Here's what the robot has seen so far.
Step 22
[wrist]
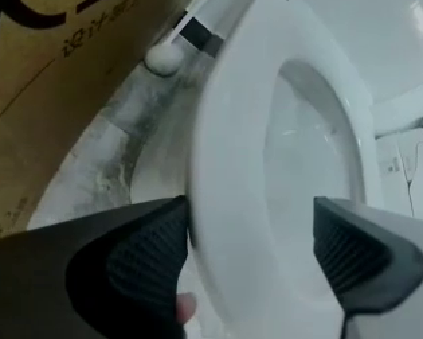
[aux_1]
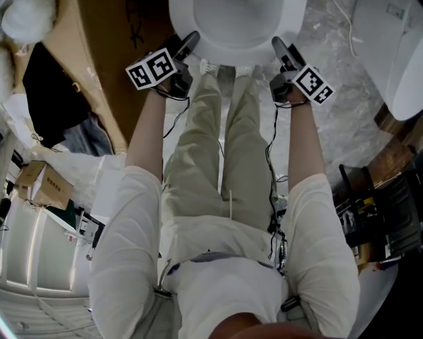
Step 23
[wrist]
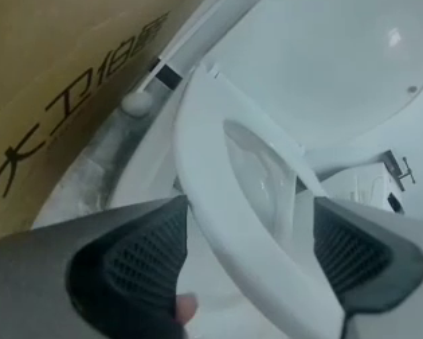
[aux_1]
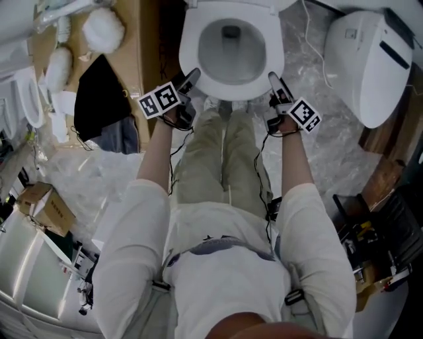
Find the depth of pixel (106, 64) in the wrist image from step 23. It's 23.5 centimeters away.
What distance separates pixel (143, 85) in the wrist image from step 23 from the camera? Roughly 64.0 centimeters.
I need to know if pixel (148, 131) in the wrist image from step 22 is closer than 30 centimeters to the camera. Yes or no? No
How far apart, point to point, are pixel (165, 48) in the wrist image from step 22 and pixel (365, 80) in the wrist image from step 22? I get 49.8 centimeters.
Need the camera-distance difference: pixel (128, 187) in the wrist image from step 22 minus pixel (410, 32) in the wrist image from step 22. About 30.9 centimeters further away.
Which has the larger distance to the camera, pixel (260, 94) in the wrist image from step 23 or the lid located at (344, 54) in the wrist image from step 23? That's pixel (260, 94) in the wrist image from step 23.
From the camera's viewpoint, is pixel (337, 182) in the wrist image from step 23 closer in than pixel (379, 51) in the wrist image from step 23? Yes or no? No
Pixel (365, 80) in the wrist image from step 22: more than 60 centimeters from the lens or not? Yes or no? No
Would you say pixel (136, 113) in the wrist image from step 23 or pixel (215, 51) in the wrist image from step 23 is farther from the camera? Probably pixel (136, 113) in the wrist image from step 23.
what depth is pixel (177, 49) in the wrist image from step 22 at That's 50.0 centimeters.
